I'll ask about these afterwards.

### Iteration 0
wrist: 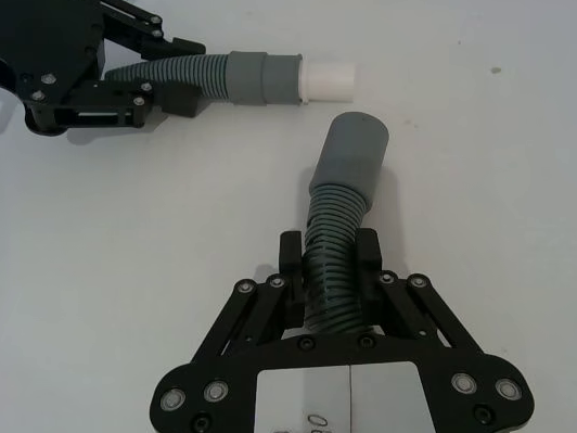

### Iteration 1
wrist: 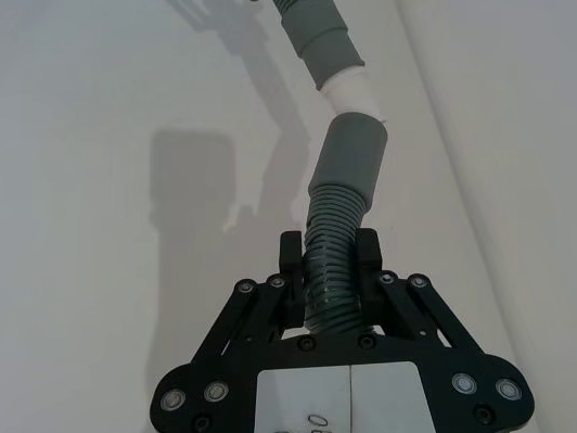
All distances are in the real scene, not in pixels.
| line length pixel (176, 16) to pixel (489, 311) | 12 inches |
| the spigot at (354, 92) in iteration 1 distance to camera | 7 inches |
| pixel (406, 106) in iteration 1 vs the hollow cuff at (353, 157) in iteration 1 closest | The hollow cuff at (353, 157) in iteration 1 |
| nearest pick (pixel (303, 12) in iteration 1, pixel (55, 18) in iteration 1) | Pixel (303, 12) in iteration 1 |
